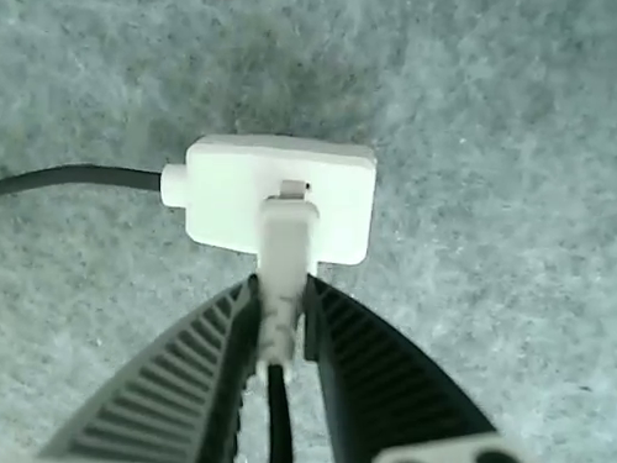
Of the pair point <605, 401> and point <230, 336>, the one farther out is point <605, 401>.
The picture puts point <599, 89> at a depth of 144mm.
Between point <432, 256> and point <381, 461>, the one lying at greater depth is point <432, 256>.
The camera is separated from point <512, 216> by 160mm.
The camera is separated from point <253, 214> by 140mm.
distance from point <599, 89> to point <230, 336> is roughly 112mm
